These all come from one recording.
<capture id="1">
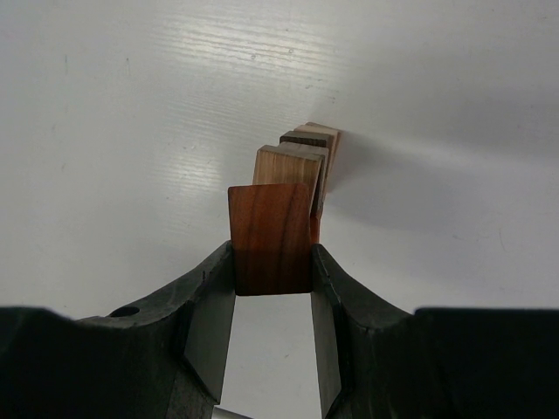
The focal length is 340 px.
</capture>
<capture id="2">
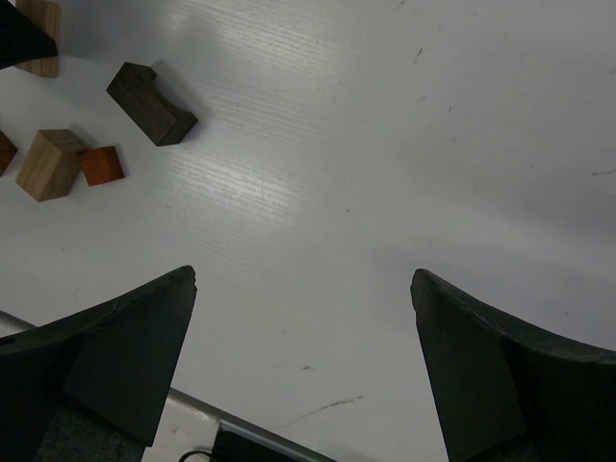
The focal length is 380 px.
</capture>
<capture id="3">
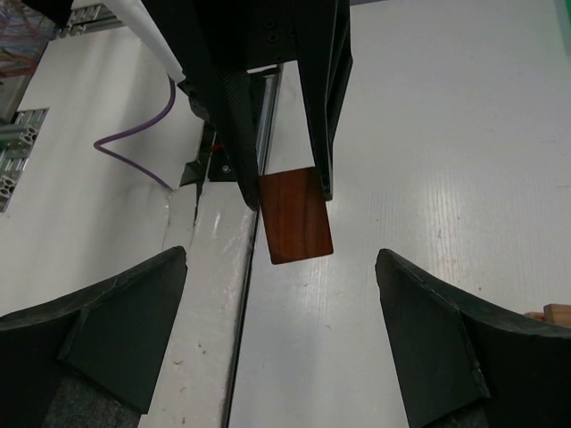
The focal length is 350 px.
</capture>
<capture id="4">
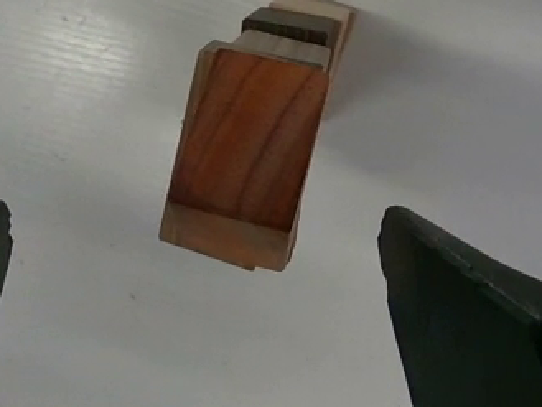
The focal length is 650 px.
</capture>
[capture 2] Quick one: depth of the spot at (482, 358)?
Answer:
Approximately 85 mm.
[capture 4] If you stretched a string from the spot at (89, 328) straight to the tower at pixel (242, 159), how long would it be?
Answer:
Approximately 253 mm.
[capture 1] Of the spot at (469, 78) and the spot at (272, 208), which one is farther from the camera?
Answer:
The spot at (469, 78).
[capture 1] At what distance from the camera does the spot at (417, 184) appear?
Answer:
Approximately 282 mm.
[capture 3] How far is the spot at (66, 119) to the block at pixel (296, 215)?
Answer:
Approximately 761 mm.
